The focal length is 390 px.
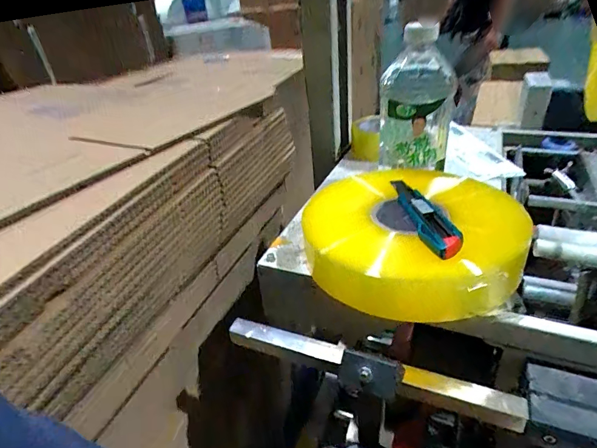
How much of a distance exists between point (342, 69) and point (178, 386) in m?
0.57

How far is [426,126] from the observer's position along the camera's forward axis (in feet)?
1.65

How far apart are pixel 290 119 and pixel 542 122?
19.52 inches

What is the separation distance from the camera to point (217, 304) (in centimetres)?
55.4

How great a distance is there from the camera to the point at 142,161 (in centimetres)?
39.1

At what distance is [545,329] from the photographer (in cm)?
35.6

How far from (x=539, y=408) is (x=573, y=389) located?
0.04 meters

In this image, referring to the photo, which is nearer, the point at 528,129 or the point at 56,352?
the point at 56,352

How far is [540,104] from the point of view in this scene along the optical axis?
74.2 cm

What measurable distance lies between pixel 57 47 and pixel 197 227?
1.403 feet

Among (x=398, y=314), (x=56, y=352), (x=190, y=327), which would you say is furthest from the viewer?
(x=190, y=327)

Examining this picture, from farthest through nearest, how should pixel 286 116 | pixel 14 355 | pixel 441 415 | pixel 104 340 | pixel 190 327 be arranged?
pixel 441 415, pixel 286 116, pixel 190 327, pixel 104 340, pixel 14 355

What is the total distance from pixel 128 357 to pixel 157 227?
0.13 m

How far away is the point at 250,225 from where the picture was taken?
611 mm

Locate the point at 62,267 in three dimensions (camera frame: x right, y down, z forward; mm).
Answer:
(-169, 31, 279)

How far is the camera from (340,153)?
2.422 feet

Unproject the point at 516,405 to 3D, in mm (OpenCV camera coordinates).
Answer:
(195, 162, 348)

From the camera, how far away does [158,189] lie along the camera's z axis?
37.5 cm

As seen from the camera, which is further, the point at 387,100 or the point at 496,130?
the point at 496,130

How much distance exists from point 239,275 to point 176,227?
23.2 centimetres

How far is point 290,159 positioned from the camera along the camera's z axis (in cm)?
67.6

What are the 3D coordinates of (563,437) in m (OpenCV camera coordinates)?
(0.220, 0.177, 0.323)

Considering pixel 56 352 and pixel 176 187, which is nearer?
pixel 56 352
